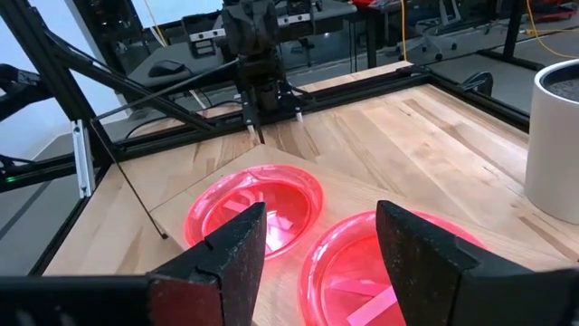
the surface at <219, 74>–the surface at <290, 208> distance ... 67 cm
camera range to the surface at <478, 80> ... 57 cm
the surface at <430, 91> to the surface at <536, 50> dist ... 331 cm
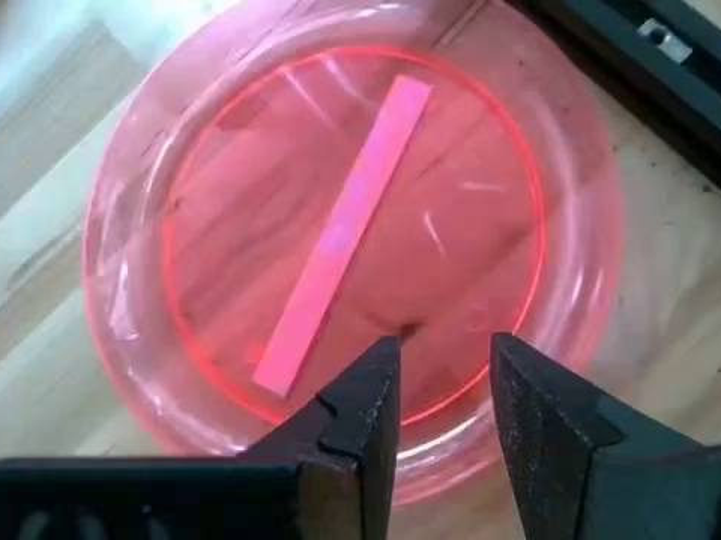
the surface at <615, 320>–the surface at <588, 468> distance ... 8 cm
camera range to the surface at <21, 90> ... 19 cm
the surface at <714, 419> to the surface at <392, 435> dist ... 9 cm
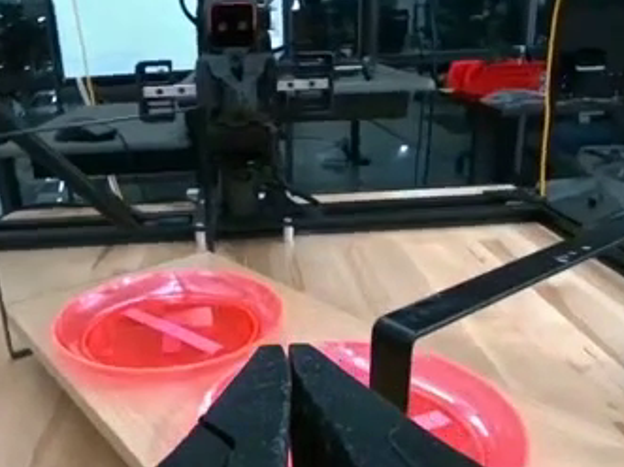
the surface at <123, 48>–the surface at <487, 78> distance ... 167 cm
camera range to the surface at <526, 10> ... 356 cm
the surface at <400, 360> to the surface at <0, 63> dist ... 374 cm
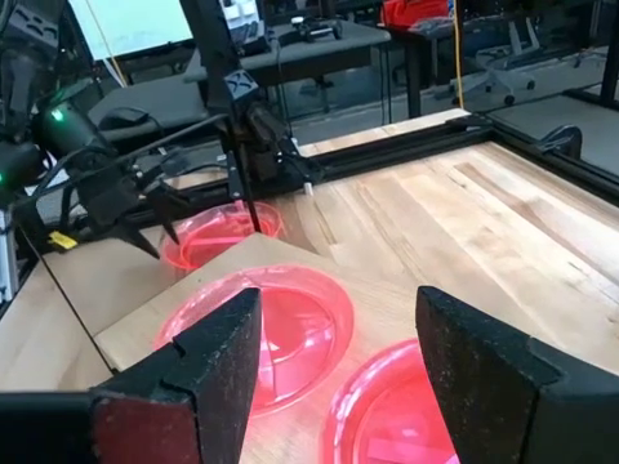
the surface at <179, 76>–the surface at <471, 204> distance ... 110 cm
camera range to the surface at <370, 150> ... 69 cm
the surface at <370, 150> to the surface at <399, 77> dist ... 289 cm
